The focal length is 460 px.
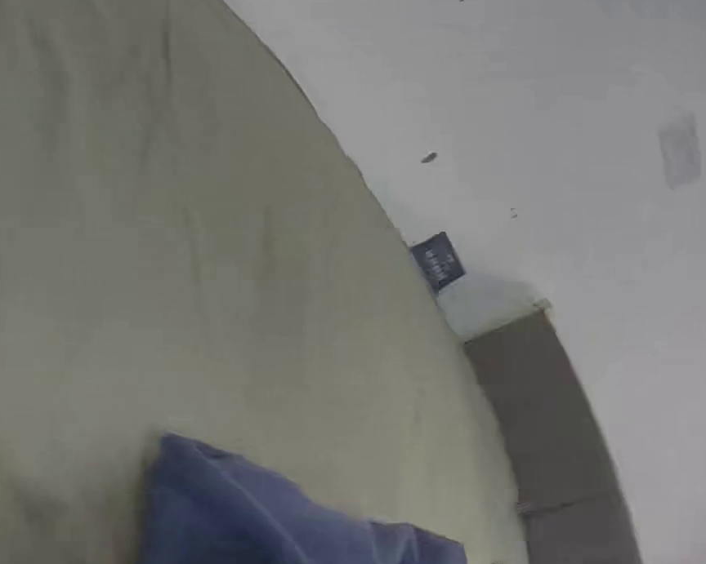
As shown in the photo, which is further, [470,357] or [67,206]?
[470,357]

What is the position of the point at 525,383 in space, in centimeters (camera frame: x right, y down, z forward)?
(50.4, 25.7, 128.1)

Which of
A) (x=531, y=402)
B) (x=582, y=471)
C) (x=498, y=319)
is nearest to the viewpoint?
(x=582, y=471)

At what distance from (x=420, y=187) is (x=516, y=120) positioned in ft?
1.070

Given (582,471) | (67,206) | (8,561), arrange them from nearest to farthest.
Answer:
(8,561) < (67,206) < (582,471)

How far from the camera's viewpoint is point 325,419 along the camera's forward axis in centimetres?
29.0

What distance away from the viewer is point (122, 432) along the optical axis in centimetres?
13.3

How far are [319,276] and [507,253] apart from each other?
3.790 feet

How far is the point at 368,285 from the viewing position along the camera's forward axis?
0.585m

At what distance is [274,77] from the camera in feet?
2.527

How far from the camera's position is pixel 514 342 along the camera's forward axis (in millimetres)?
1412

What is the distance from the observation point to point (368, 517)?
0.960 ft

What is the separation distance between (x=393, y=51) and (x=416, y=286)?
0.556 meters

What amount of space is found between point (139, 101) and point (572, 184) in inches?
52.18

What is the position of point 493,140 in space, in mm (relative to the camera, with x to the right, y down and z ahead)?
(389, -380, 1221)

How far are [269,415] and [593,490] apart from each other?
3.426 ft

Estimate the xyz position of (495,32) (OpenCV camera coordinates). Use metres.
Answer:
(0.386, -0.610, 1.048)

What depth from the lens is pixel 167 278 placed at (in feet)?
0.646

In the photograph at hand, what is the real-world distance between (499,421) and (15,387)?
126.9 cm

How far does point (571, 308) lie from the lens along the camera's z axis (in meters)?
1.589

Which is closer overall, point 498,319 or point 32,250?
point 32,250

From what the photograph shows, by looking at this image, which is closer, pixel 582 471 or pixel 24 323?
pixel 24 323

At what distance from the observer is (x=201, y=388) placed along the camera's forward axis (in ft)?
0.610
